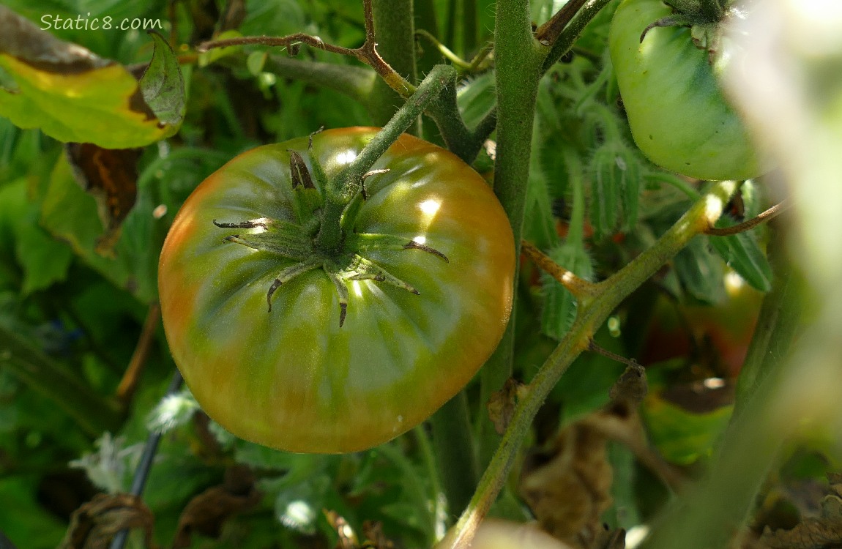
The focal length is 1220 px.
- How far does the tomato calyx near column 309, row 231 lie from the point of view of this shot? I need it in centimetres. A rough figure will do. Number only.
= 32
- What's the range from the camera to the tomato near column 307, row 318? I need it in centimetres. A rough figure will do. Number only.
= 31
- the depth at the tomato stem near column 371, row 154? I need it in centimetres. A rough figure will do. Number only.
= 30
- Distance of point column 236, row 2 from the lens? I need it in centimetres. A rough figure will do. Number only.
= 43
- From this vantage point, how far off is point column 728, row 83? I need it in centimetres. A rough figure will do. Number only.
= 29
